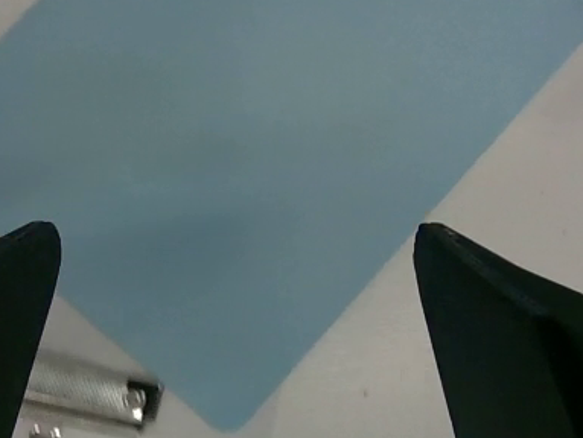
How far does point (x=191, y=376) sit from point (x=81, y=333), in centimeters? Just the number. 5.8
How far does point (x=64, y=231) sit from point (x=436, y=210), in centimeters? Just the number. 19.0
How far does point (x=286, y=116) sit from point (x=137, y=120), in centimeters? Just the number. 7.4
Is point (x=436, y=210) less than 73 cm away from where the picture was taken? Yes.
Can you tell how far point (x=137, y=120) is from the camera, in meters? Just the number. 0.285
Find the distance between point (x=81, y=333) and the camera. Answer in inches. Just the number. 11.4
